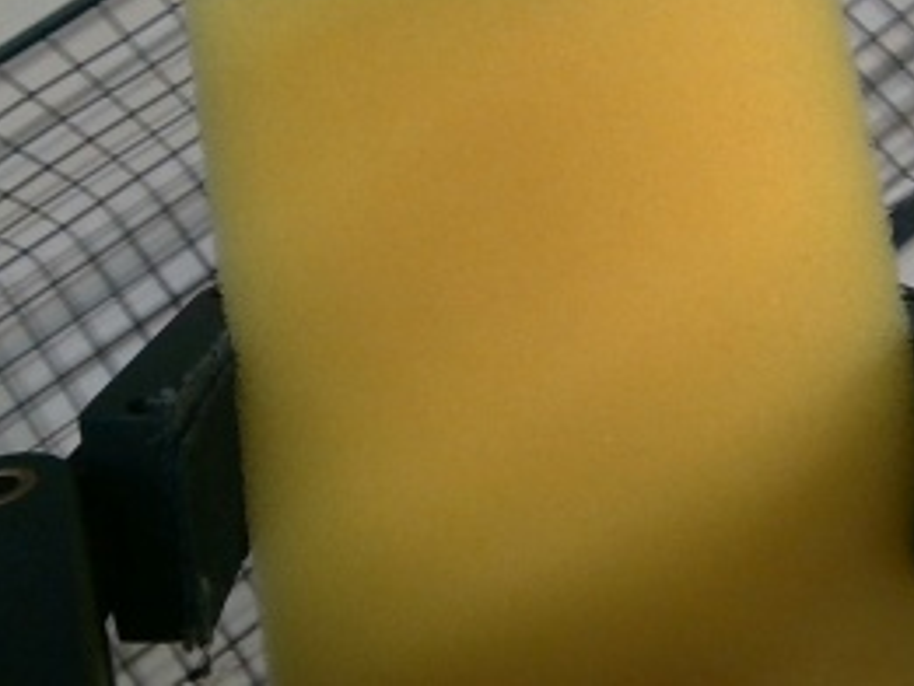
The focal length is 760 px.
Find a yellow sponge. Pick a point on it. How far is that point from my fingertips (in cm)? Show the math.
Where the fingertips would meet: pixel (559, 309), depth ≈ 11.2 cm
Yellow sponge: pixel (586, 439), depth ≈ 7.5 cm
Forward = object depth - fingertip depth = 7.5 - 11.2 = -3.7 cm
Right of the fingertips ≈ -0.1 cm
Down from the fingertips ≈ 1.1 cm
Distance = sqrt(forward^2 + right^2 + down^2) = sqrt((-3.7)^2 + (-0.1)^2 + 1.1^2) = 3.9 cm
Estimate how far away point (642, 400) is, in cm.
7.5
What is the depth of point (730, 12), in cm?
7.8
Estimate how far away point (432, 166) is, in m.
0.076
